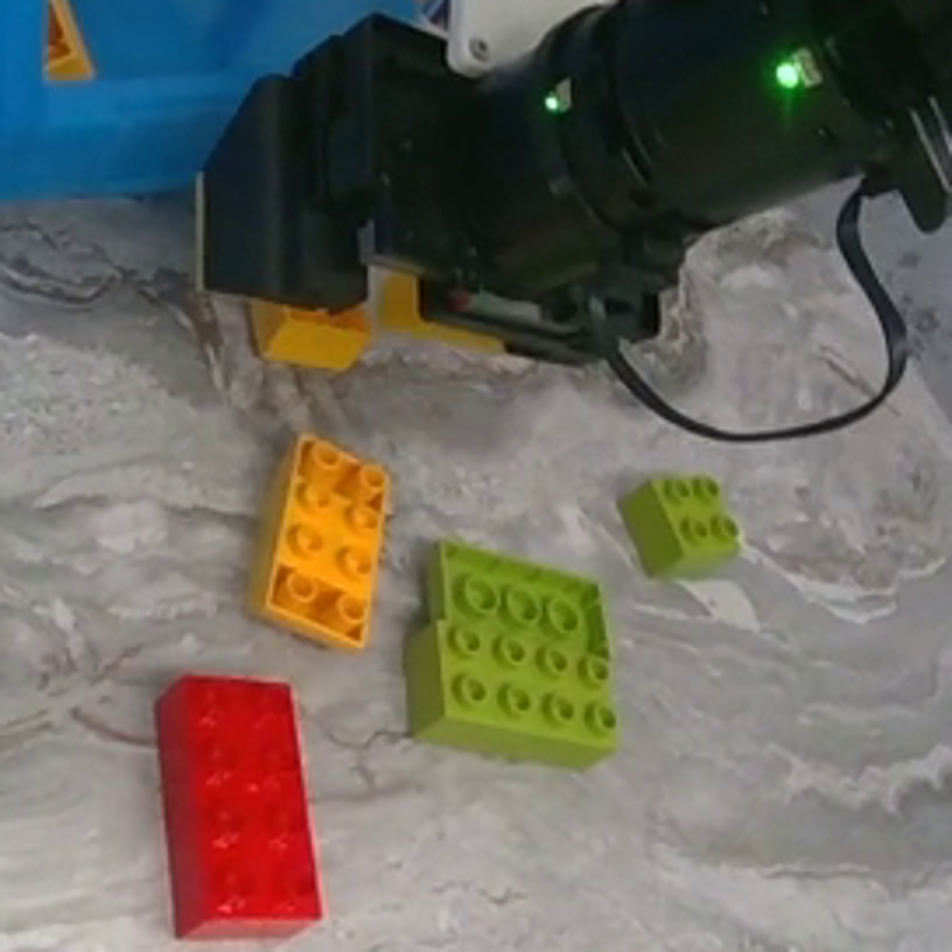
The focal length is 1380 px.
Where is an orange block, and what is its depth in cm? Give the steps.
Location: (327, 540)
Endpoints: (261, 531), (382, 551)
Apparent size = √((382 - 261)² + (551 - 531)²) = 123 px
Physical size ≈ 3.6 cm
Distance from the camera = focal length · physical size / apparent size = 1380 · 3.6 / 123 = 40.4 cm
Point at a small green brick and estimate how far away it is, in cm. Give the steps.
Location: (680, 523)
Endpoints: (663, 477), (700, 575)
Apparent size = √((700 - 663)² + (575 - 477)²) = 105 px
Physical size ≈ 3.7 cm
Distance from the camera = focal length · physical size / apparent size = 1380 · 3.7 / 105 = 48.6 cm
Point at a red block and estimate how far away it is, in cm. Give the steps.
Location: (239, 803)
Endpoints: (226, 676), (248, 927)
Apparent size = √((248 - 226)² + (927 - 676)²) = 252 px
Physical size ≈ 6.4 cm
Distance from the camera = focal length · physical size / apparent size = 1380 · 6.4 / 252 = 35.0 cm
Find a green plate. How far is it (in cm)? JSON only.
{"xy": [516, 652], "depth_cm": 41.0}
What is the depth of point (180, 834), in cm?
34.1
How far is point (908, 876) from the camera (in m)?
0.488
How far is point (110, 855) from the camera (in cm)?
33.8
